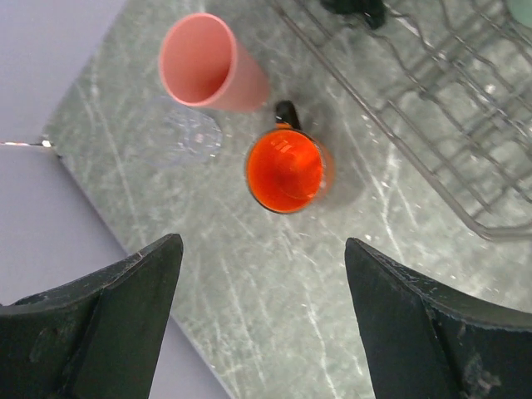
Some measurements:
### Which sideways error, left or right from the camera's view, does the gripper have when the pink tumbler is the reference?
Right.

### Which way, left or right in the camera view, would the pink tumbler need to slide to close the horizontal gap with the orange mug?
Right.

